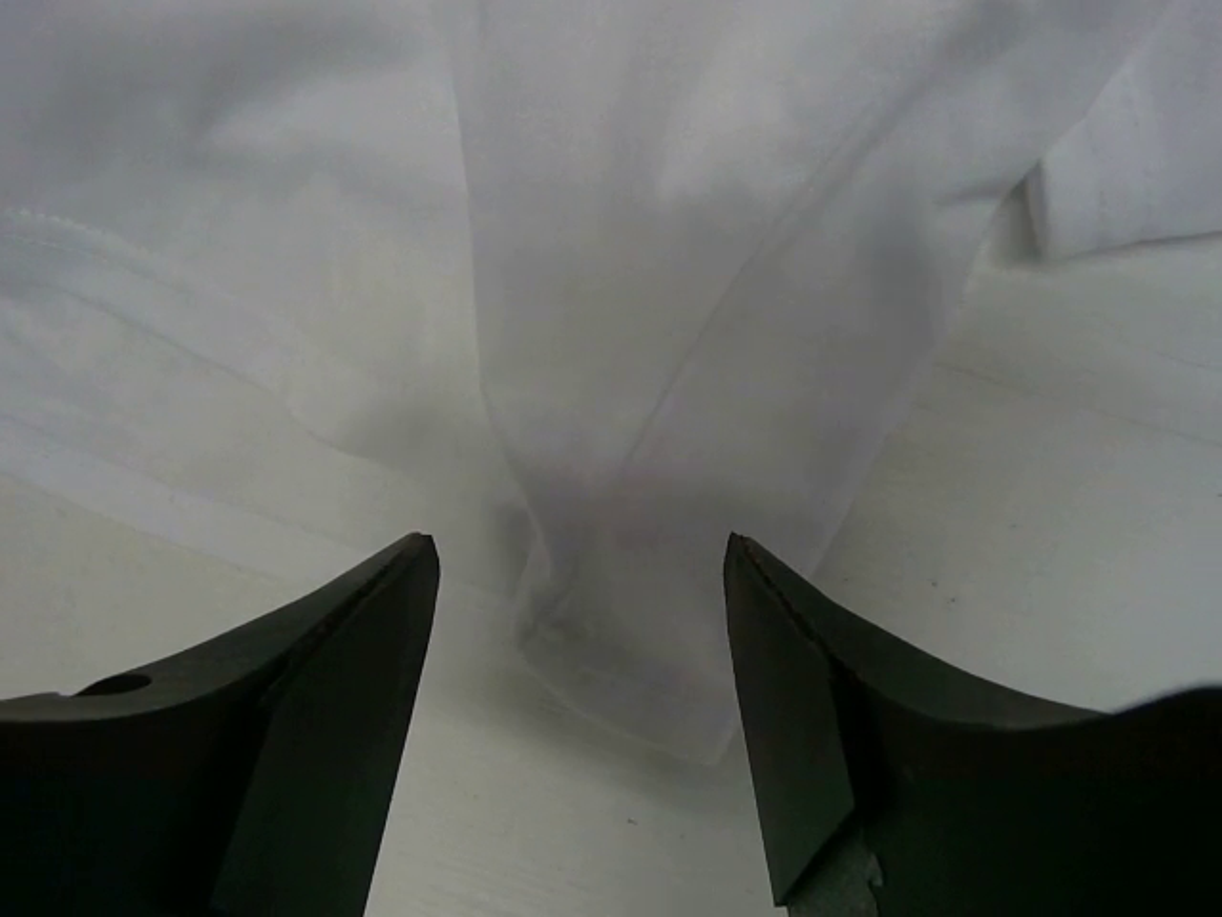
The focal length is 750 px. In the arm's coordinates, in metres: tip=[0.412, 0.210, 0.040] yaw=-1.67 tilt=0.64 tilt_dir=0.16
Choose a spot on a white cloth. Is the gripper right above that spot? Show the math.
White cloth: at (728, 201)
Spot straight below the gripper: (606, 510)
Gap right in the picture ≈ 0.025 m
Gap up in the picture ≈ 0.068 m
Picture right, in the arm's axes = (cos(yaw), sin(yaw)) = (cos(-1.67), sin(-1.67)) = (-0.099, -0.995)
Picture up, in the arm's axes = (-sin(yaw), cos(yaw)) = (0.995, -0.099)
Move = gap right × picture right + gap up × picture up = 0.025 × (-0.099, -0.995) + 0.068 × (0.995, -0.099) = (0.065, -0.032) m
Goal = tip + move = (0.412, 0.210) + (0.065, -0.032) = (0.477, 0.178) m
Length of the move = √(0.065² + (-0.032)²) = 0.072 m
Lined up (within 0.02 m)? 0.072 ≥ 0.02, so no
